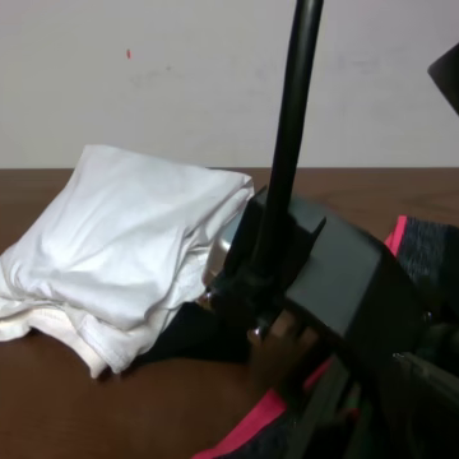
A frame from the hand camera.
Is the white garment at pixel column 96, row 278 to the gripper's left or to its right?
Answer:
I'm going with left.
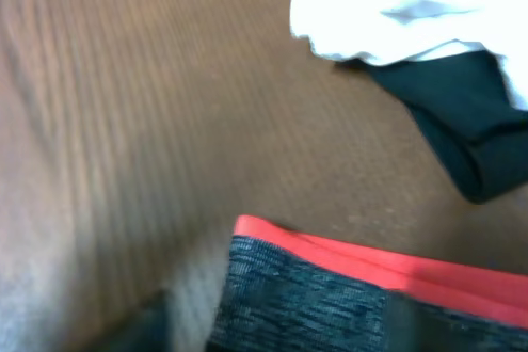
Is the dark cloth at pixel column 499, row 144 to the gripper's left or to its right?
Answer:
I'm going with right.
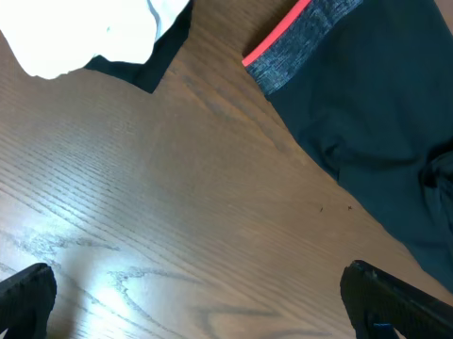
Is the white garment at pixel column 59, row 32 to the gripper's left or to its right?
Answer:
I'm going with left.
